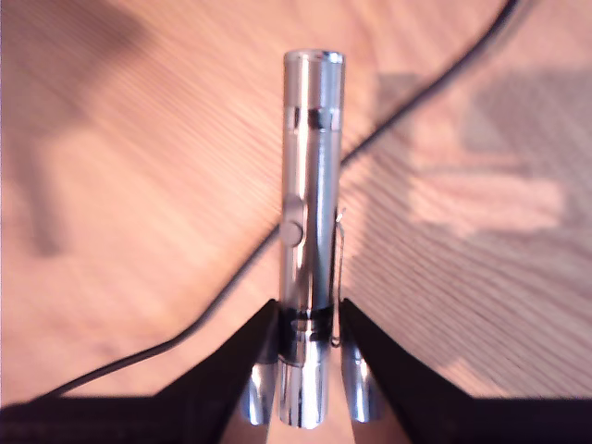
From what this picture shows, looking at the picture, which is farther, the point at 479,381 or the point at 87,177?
the point at 87,177

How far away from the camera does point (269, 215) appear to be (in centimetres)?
17.9

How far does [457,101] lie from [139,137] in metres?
0.132

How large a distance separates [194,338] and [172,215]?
0.058m

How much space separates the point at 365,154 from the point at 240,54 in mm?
65

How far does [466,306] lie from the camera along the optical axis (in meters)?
0.169

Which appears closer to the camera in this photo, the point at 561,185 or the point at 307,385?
the point at 307,385

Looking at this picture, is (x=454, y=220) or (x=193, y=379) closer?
(x=193, y=379)

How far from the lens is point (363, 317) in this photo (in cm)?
11.5

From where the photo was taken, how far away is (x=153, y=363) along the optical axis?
0.203 meters

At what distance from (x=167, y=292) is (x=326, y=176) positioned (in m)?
0.120

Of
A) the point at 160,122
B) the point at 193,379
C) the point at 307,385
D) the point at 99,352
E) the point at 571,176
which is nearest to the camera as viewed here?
the point at 193,379

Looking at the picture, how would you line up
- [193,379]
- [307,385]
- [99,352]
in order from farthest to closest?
[99,352]
[307,385]
[193,379]

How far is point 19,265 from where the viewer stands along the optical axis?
8.27 inches

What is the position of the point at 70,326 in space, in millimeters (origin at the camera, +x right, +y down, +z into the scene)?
(-114, 52, 210)

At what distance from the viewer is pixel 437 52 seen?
0.155 metres

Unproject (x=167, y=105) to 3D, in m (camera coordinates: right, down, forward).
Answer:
(-0.057, -0.050, 0.180)

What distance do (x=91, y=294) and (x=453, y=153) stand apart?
176 millimetres

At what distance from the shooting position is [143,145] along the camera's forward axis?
0.186m

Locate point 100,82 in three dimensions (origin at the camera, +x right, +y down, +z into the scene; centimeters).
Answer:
(-8.8, -6.1, 18.5)

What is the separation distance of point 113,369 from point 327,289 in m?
0.146

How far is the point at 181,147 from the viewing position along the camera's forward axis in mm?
182

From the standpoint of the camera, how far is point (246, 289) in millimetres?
187
